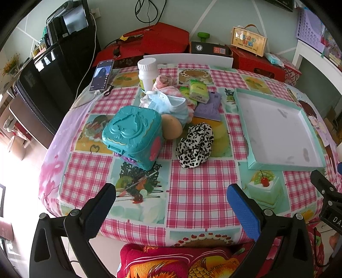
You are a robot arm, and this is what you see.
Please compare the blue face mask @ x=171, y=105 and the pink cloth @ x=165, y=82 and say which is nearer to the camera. the blue face mask
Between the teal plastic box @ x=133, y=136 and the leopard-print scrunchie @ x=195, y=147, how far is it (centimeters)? 10.4 cm
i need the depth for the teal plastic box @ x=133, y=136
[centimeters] 16.9 cm
